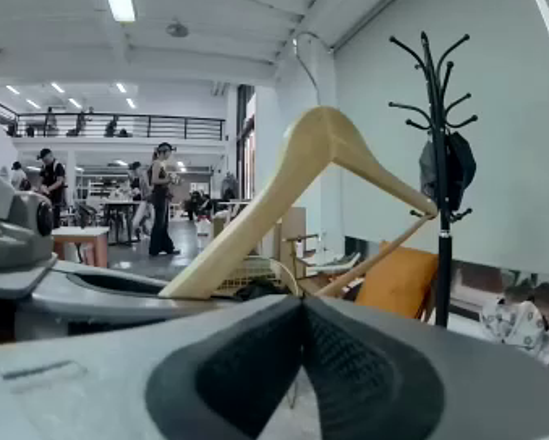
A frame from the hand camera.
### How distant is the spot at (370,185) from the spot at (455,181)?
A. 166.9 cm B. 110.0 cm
B.

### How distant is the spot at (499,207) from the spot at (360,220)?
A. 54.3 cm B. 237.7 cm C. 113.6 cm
C.

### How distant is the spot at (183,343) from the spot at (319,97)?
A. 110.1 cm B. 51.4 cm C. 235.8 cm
C.

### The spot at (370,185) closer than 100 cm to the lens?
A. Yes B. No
B.

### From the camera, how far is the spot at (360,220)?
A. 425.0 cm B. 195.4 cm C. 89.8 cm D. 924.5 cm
B.

